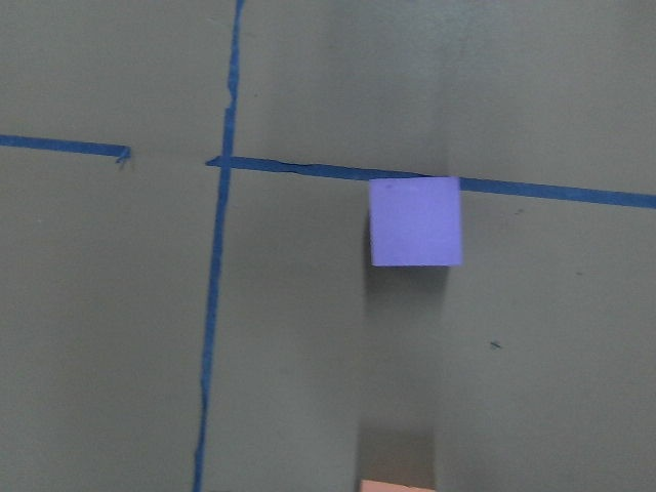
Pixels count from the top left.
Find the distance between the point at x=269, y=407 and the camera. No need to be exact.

16 inches

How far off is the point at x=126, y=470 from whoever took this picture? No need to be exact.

17 inches

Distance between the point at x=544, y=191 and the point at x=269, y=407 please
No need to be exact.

11 inches

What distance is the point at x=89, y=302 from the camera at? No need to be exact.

17 inches

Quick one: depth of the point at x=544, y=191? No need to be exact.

15 inches

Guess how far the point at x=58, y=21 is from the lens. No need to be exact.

17 inches

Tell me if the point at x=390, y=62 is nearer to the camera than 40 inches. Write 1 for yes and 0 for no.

1

